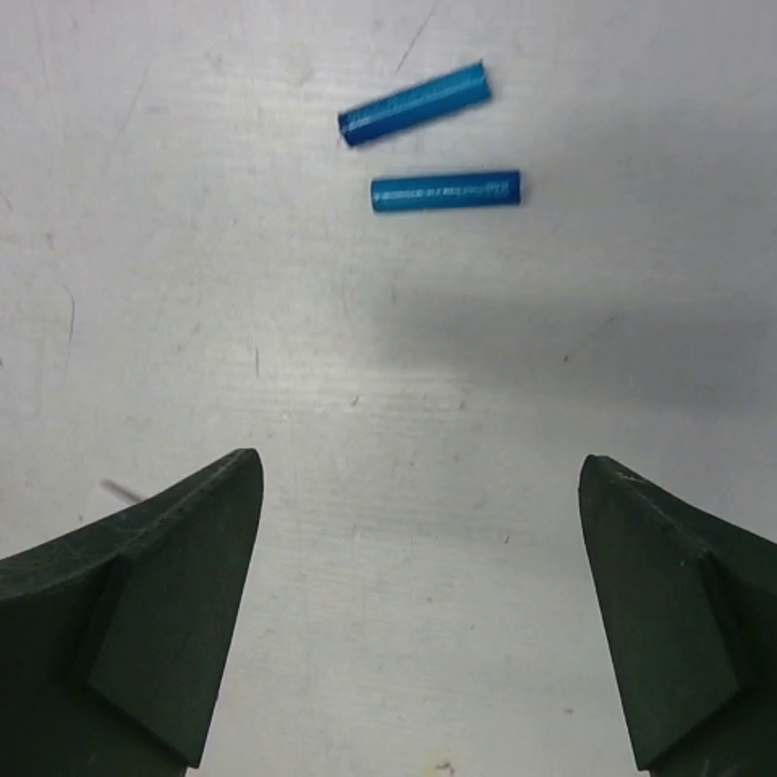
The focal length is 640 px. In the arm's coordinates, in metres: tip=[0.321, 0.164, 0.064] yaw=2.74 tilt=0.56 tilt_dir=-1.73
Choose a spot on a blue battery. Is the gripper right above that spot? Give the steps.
Blue battery: at (442, 96)
Going straight down, the gripper lands at: (448, 382)
Offset right in the image ≈ -0.001 m
Offset up in the image ≈ 0.085 m
Image right, in the arm's axes = (cos(yaw), sin(yaw)) = (cos(2.74), sin(2.74)) = (-0.920, 0.391)
Image up, in the arm's axes = (-sin(yaw), cos(yaw)) = (-0.391, -0.920)
Move = offset right × image right + offset up × image up = -0.001 × (-0.920, 0.391) + 0.085 × (-0.391, -0.920) = (-0.032, -0.079) m
Goal = tip + move = (0.321, 0.164) + (-0.032, -0.079) = (0.289, 0.085) m
Distance to move = √((-0.032)² + (-0.079)²) = 0.085 m
Lined up (within 0.02 m)? 0.085 ≥ 0.02, so no
